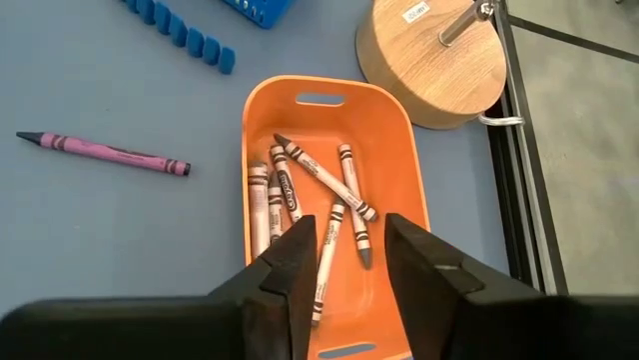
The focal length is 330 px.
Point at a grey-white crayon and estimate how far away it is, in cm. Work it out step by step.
Location: (301, 156)
Edges: (274, 134), (375, 219)
Apparent size = √((375 - 274)² + (219 - 134)²) = 132 px
Physical size ≈ 9.2 cm
Distance = focal length · physical size / apparent size = 330 · 9.2 / 132 = 23.0 cm
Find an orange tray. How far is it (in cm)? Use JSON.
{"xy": [366, 123], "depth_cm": 22.9}
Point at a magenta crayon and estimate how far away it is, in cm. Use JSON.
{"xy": [67, 144], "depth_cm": 18.6}
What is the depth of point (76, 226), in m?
0.18
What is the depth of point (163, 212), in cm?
20.0
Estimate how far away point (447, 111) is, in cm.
25.9
